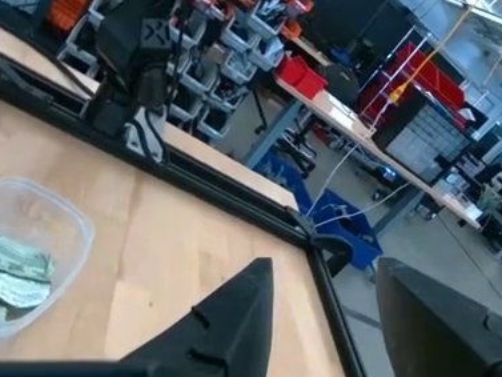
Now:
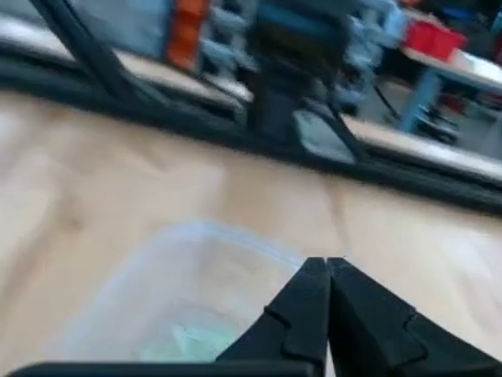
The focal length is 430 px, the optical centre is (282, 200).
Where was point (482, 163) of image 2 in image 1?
[270, 188]
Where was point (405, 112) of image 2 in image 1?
[270, 131]
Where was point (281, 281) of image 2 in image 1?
[73, 230]
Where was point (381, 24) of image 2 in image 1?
[262, 50]
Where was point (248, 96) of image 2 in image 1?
[94, 95]
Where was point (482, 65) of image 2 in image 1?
[338, 109]
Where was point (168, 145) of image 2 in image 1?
[17, 119]
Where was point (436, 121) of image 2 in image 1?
[299, 146]
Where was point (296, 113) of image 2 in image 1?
[128, 119]
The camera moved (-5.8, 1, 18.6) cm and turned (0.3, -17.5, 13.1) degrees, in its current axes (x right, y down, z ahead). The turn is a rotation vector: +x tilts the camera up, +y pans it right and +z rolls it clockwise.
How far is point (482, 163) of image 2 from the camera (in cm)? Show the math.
Same point in image 1: (270, 188)
Lens distortion: small
Without the rotation = (270, 188) rotated by (-0.3, 17.5, -13.1) degrees = (401, 178)
Shift in x = 401 − 482 = -81 px
Pixels from centre = 401 − 282 = 119 px
Depth = (focal length × move right − pixels from centre × move ahead) / shift = (430 × (-5.8) − 119 × 18.6) / (-81) = (-2494 − 2213.4) / (-81) = -4707.4 / (-81) = 58.1 cm
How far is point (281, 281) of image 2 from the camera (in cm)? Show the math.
Same point in image 1: (73, 230)
Lens distortion: small
Without the rotation = (73, 230) rotated by (-0.3, 17.5, -13.1) degrees = (228, 258)
Shift in x = 228 − 281 = -53 px
Pixels from centre = 228 − 282 = -54 px
Depth = (focal length × move right − pixels from centre × move ahead) / shift = (430 × (-5.8) − (-54) × 18.6) / (-53) = (-2494 − (-1004.4)) / (-53) = -1489.6 / (-53) = 28.1 cm
